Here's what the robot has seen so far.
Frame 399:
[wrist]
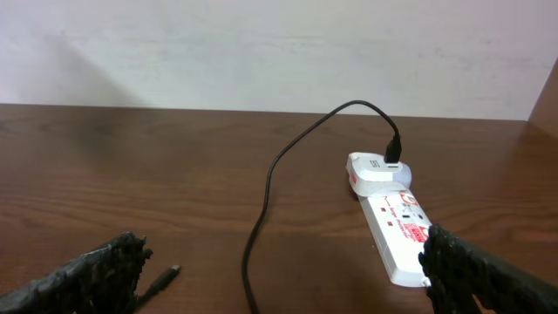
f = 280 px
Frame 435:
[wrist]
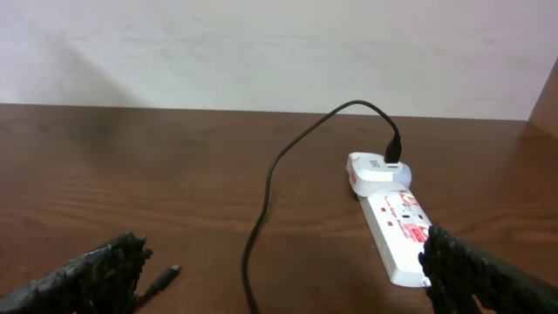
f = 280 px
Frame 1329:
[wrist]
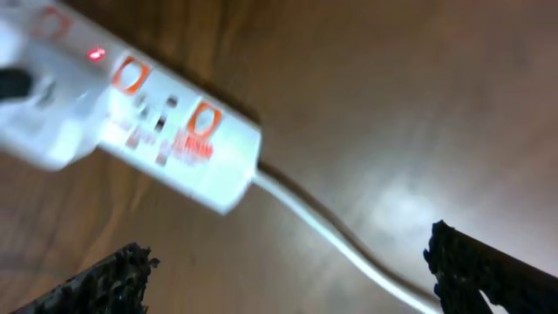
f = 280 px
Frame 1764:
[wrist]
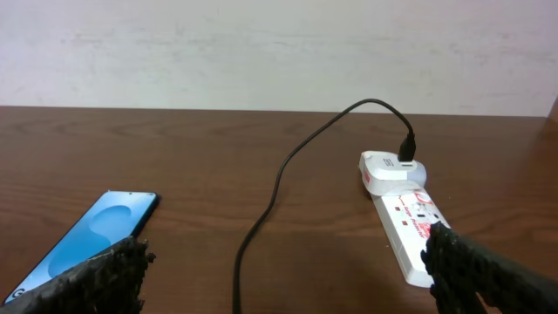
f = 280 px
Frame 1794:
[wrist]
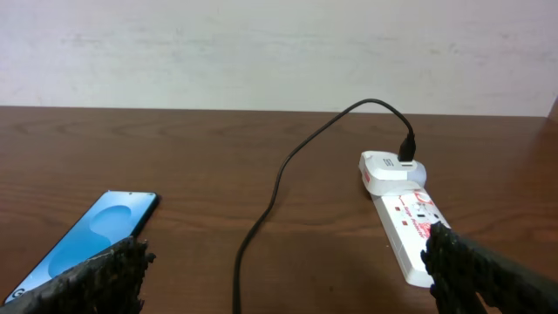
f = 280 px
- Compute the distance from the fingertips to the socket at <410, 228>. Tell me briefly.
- Estimated at 9.8 inches.
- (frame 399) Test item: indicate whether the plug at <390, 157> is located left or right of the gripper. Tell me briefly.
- Looks like right.
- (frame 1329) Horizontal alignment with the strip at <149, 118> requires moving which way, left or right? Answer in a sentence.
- The answer is left.
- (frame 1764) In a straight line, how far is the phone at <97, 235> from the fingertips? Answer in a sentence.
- The phone at <97, 235> is 11.5 inches away.
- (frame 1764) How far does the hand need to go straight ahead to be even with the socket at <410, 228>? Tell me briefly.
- About 6.6 inches along the axis.
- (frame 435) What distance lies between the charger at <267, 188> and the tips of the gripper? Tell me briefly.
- 11.2 inches from the fingertips.
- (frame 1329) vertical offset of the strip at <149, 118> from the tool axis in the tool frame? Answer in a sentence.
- Move 0.7 inches up.
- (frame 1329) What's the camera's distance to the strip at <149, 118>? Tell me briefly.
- Roughly 7.2 inches.
